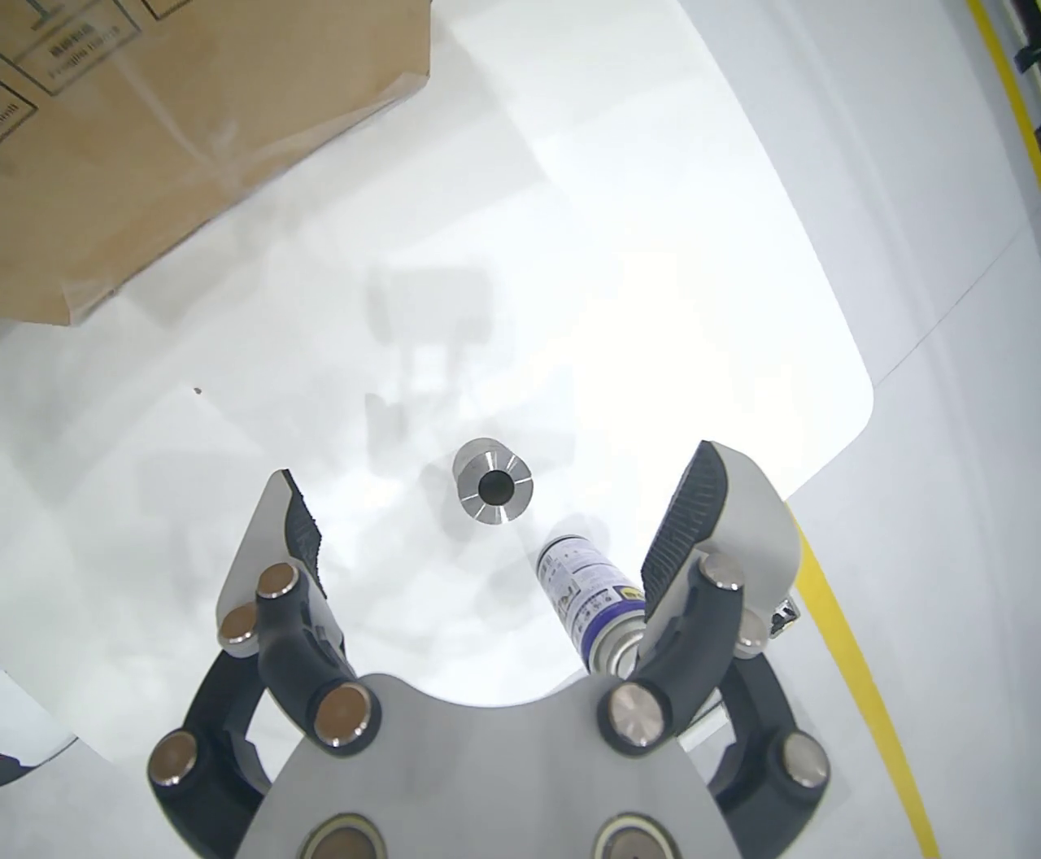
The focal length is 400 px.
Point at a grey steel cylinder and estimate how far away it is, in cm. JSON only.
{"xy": [493, 478], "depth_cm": 19.6}
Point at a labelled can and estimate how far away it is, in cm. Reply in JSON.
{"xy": [602, 609], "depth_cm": 18.4}
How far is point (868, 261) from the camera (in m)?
1.004
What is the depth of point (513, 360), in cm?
23.8
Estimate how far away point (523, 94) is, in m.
0.214
